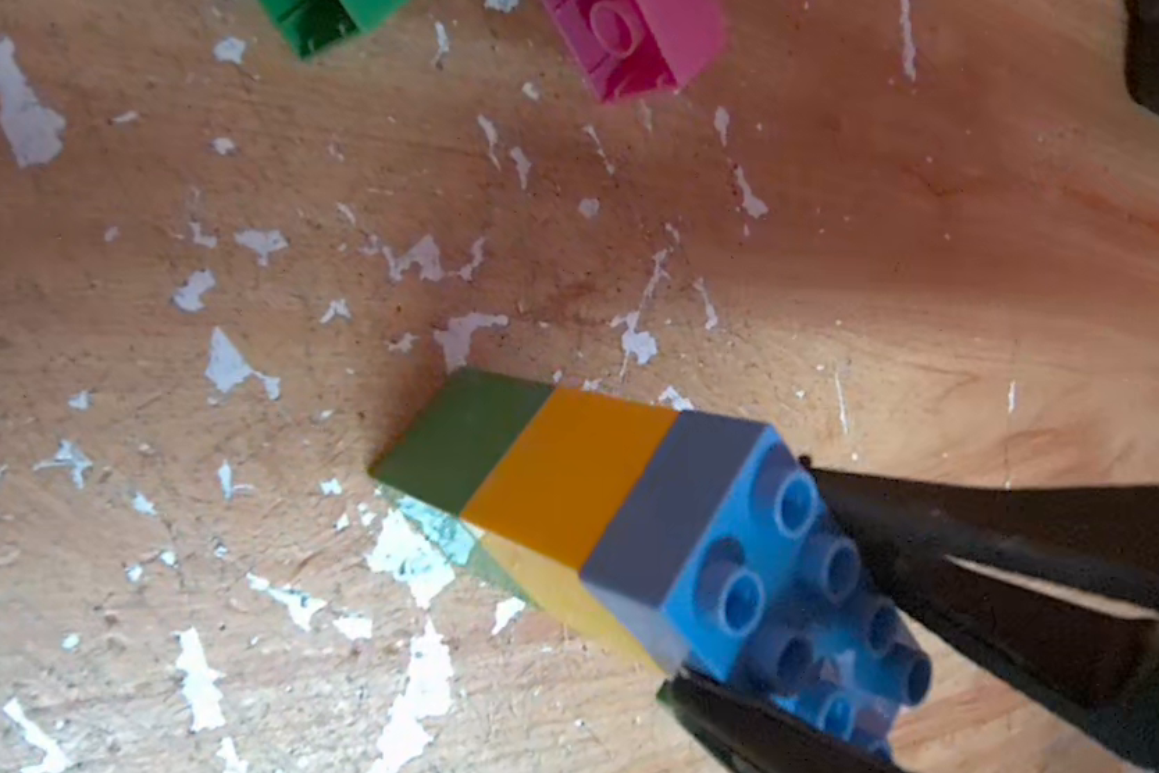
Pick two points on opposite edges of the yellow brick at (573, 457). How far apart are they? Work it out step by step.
True size ≈ 2.9 cm
Edges: (518, 545), (612, 397)
Apparent size = √((612 − 518)² + (545 − 397)²) = 175 px
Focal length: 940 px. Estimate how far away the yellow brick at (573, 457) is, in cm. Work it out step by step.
Depth = focal length × true size / apparent size = 940 × 2.9 / 175 = 15.6 cm
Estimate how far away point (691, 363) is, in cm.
25.8
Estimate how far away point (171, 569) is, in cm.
17.9
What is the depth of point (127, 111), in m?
0.168
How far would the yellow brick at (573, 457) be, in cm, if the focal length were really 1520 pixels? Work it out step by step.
Depth = focal length × true size / apparent size = 1520 × 2.9 / 175 = 25.2 cm
